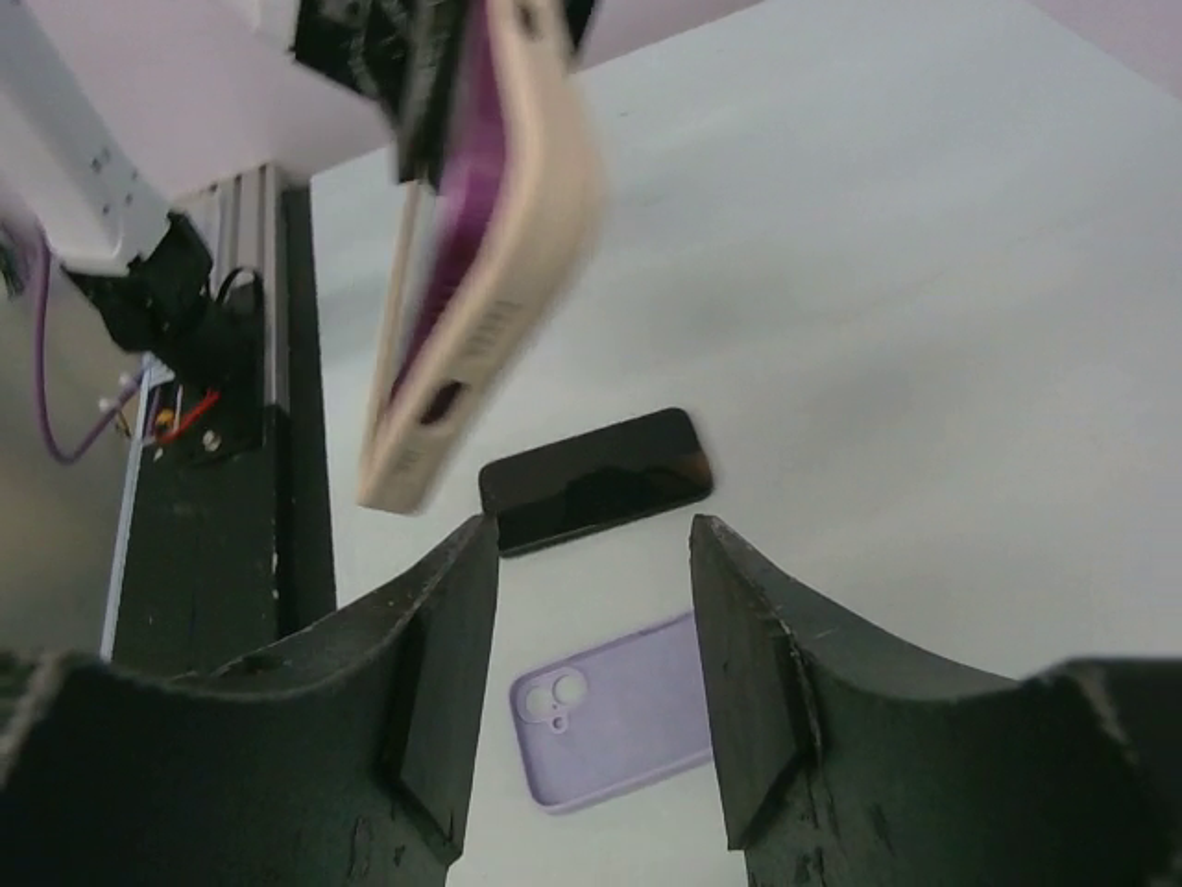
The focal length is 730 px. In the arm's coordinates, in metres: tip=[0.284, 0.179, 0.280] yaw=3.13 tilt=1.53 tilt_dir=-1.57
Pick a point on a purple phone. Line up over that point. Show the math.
Purple phone: at (453, 220)
Spot straight below the gripper: (593, 529)
Error right in the image ≈ -0.001 m
Error up in the image ≈ 0.000 m
Image right, in the arm's axes = (cos(yaw), sin(yaw)) = (cos(3.13), sin(3.13)) = (-1.000, 0.012)
Image up, in the arm's axes = (-sin(yaw), cos(yaw)) = (-0.012, -1.000)
Move = error right × image right + error up × image up = -0.001 × (-1.000, 0.012) + 0.000 × (-0.012, -1.000) = (0.001, 0.000) m
Goal = tip + move = (0.284, 0.179) + (0.001, 0.000) = (0.285, 0.179) m
Distance to move = √(0.001² + 0.000²) = 0.001 m
Lined up to begin with (within 0.02 m)? 0.001 < 0.02, so yes
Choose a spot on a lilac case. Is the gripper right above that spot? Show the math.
Lilac case: at (597, 743)
Spot straight below the gripper: (593, 529)
Error right in the image ≈ -0.054 m
Error up in the image ≈ 0.025 m, after correcting for the viewing angle (in raw pixels, the point is below the landing spot)
Image right, in the arm's axes = (cos(yaw), sin(yaw)) = (cos(3.13), sin(3.13)) = (-1.000, 0.012)
Image up, in the arm's axes = (-sin(yaw), cos(yaw)) = (-0.012, -1.000)
Move = error right × image right + error up × image up = -0.054 × (-1.000, 0.012) + 0.025 × (-0.012, -1.000) = (0.054, -0.026) m
Goal = tip + move = (0.284, 0.179) + (0.054, -0.026) = (0.338, 0.153) m
Distance to move = √(0.054² + (-0.026)²) = 0.060 m
Lined up (within 0.02 m)? 0.060 ≥ 0.02, so no
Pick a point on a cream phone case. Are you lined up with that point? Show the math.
Cream phone case: at (547, 211)
Spot straight below the gripper: (593, 529)
Error right in the image ≈ 0.011 m, after correcting for the viewing angle (in raw pixels, the point is left of the landing spot)
Error up in the image ≈ -0.001 m
Image right, in the arm's axes = (cos(yaw), sin(yaw)) = (cos(3.13), sin(3.13)) = (-1.000, 0.012)
Image up, in the arm's axes = (-sin(yaw), cos(yaw)) = (-0.012, -1.000)
Move = error right × image right + error up × image up = 0.011 × (-1.000, 0.012) + (-0.001) × (-0.012, -1.000) = (-0.011, 0.001) m
Goal = tip + move = (0.284, 0.179) + (-0.011, 0.001) = (0.273, 0.180) m
Distance to move = √((-0.011)² + 0.001²) = 0.011 m
Lined up (within 0.02 m)? 0.011 < 0.02, so yes
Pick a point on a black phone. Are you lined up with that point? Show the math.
Black phone: at (634, 470)
Spot straight below the gripper: (593, 529)
Error right in the image ≈ -0.028 m, after correcting for the viewing angle (in raw pixels, the point is right of the landing spot)
Error up in the image ≈ 0.189 m
Image right, in the arm's axes = (cos(yaw), sin(yaw)) = (cos(3.13), sin(3.13)) = (-1.000, 0.012)
Image up, in the arm's axes = (-sin(yaw), cos(yaw)) = (-0.012, -1.000)
Move = error right × image right + error up × image up = -0.028 × (-1.000, 0.012) + 0.189 × (-0.012, -1.000) = (0.026, -0.189) m
Goal = tip + move = (0.284, 0.179) + (0.026, -0.189) = (0.310, -0.010) m
Distance to move = √(0.026² + (-0.189)²) = 0.191 m
Lined up (within 0.02 m)? 0.191 ≥ 0.02, so no
